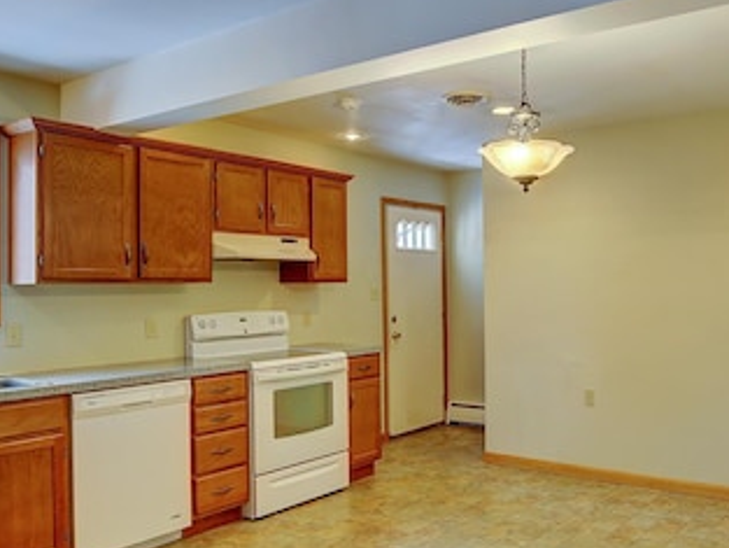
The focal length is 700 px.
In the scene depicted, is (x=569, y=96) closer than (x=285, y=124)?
Yes

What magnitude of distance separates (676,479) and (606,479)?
48cm

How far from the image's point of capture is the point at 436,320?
664 centimetres

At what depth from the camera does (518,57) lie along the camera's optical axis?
10.6 ft

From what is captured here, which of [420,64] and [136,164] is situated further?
[136,164]

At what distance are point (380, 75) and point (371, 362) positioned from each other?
2683mm

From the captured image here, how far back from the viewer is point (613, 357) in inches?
182

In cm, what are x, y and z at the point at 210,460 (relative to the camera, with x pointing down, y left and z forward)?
(104, 82, 405)

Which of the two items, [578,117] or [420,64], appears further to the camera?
[578,117]

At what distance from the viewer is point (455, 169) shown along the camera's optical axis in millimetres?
6587

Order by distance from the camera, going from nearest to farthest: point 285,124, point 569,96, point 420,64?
point 420,64 → point 569,96 → point 285,124

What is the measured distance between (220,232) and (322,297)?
1286 millimetres

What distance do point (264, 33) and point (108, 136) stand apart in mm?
1332

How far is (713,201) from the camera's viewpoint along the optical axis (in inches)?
164

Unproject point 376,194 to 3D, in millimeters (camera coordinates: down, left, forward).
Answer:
(-678, -138, 6085)

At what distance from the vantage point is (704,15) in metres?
2.64

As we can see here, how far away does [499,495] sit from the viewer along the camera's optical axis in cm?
443

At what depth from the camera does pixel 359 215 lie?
595 centimetres

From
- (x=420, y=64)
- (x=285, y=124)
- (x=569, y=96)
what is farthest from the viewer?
(x=285, y=124)

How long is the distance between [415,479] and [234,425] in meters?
1.45

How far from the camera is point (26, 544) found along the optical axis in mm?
3379

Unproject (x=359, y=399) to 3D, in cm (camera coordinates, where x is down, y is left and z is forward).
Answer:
(88, 0, 492)

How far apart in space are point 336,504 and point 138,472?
125cm
